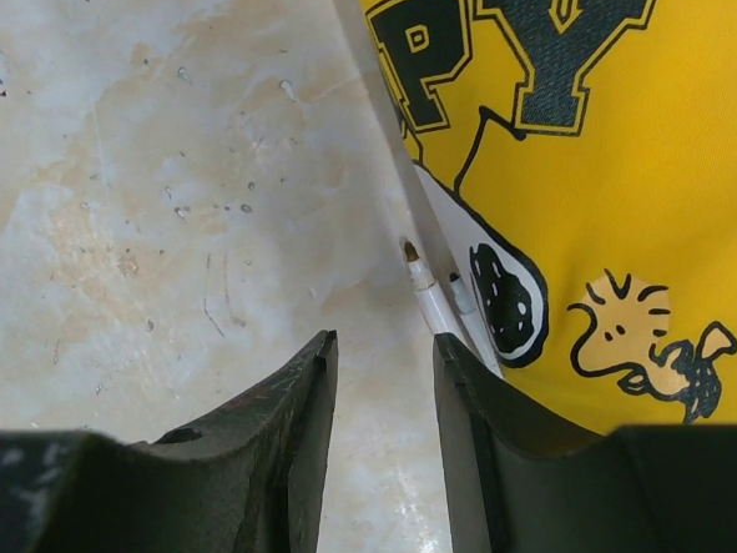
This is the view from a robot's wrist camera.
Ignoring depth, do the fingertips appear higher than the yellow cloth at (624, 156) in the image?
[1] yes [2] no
2
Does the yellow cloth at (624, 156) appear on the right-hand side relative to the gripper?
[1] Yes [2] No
1
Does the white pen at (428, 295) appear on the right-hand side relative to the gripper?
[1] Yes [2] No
1
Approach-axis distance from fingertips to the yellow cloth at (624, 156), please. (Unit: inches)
0.2 inches.
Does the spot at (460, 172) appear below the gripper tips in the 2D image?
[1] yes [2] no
2
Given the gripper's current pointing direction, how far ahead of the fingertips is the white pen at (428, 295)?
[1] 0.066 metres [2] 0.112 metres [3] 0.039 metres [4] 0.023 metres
4
